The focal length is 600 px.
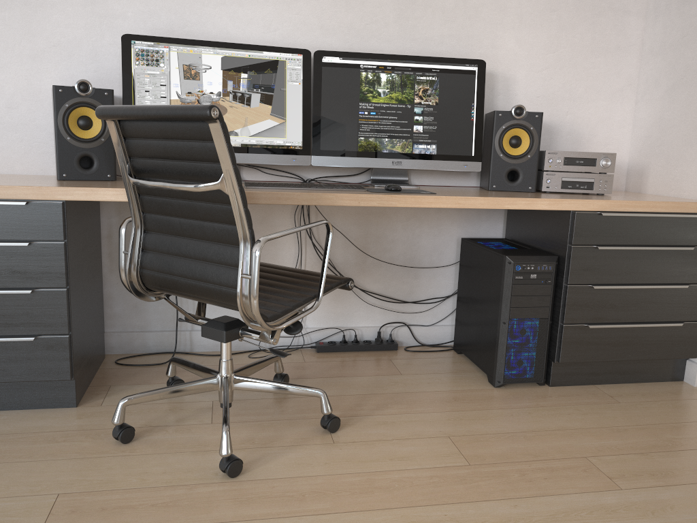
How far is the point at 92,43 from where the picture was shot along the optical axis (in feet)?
7.71

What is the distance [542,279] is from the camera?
7.52 ft

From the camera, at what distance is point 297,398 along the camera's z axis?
2201 mm

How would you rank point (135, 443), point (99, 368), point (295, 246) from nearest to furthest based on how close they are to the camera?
point (135, 443) → point (99, 368) → point (295, 246)

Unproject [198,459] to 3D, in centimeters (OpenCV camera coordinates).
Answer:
(-43, 57, 175)

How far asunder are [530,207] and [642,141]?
0.99 metres

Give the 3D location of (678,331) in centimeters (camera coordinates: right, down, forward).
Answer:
(132, 28, 242)

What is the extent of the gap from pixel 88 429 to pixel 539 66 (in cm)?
234

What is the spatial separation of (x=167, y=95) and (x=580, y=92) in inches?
71.9

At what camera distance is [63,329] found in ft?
6.41

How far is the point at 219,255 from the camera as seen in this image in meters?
1.68

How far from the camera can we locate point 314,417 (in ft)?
6.71

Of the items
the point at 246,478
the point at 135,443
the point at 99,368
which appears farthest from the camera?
the point at 99,368

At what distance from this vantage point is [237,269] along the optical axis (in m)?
1.65

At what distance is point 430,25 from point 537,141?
0.68 meters

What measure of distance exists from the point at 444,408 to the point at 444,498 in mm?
578

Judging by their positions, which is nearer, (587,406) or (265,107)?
(587,406)

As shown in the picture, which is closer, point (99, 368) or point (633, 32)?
point (99, 368)

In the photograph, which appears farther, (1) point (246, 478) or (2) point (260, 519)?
(1) point (246, 478)

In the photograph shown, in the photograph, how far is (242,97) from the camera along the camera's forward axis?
7.74 feet

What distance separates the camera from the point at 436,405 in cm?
218

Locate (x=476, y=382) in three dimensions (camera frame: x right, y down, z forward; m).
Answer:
(0.51, 0.48, 2.42)

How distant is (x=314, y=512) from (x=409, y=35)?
195 centimetres
